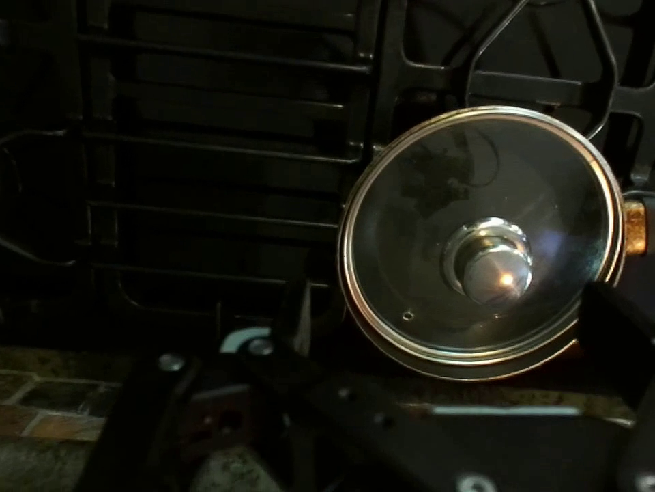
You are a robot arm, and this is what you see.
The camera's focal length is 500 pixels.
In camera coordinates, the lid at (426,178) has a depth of 33.8 cm.
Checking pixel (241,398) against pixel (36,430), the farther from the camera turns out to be pixel (36,430).
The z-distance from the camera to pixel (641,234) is 33.3 cm.
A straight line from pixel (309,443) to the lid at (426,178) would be 26.6 cm long.
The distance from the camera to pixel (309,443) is 9.6 cm.
